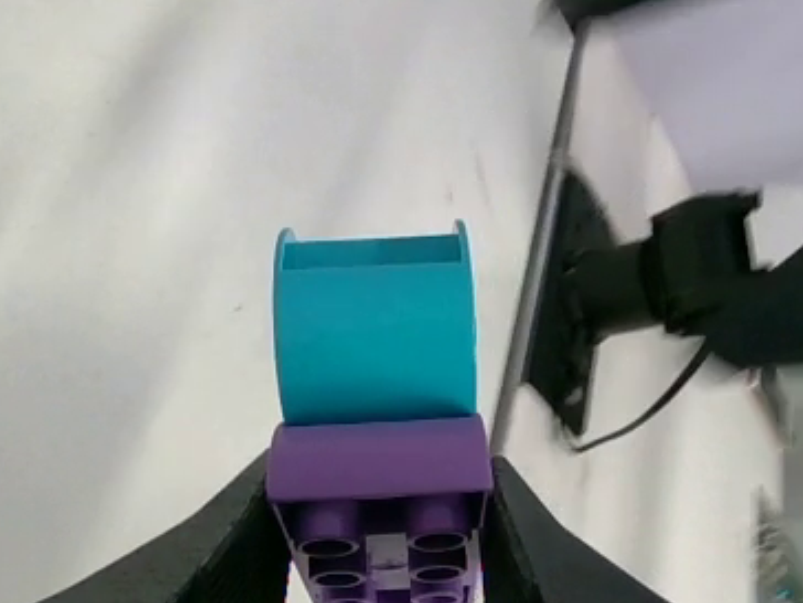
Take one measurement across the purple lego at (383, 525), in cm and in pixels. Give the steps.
True size ≈ 2.8 cm
Opposite edges: (285, 531), (479, 520)
Size in pixels = √((479 − 285)² + (531 − 520)²) = 194 px
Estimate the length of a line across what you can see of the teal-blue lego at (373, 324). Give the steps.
True size ≈ 3.2 cm
Opposite edges: (273, 329), (476, 319)
Size in pixels = √((476 − 273)² + (329 − 319)²) = 203 px
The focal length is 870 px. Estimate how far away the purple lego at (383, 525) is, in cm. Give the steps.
Depth = focal length × true size ÷ size in pixels = 870 × 2.8 ÷ 194 = 12.6 cm
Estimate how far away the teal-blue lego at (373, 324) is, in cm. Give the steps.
Depth = focal length × true size ÷ size in pixels = 870 × 3.2 ÷ 203 = 13.7 cm
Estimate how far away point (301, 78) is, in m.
0.422
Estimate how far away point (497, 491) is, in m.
0.122
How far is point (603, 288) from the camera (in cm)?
59.0
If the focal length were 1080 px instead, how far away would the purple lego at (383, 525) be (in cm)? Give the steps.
Depth = focal length × true size ÷ size in pixels = 1080 × 2.8 ÷ 194 = 15.6 cm
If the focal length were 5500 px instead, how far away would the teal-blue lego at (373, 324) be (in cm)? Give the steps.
Depth = focal length × true size ÷ size in pixels = 5500 × 3.2 ÷ 203 = 86.7 cm
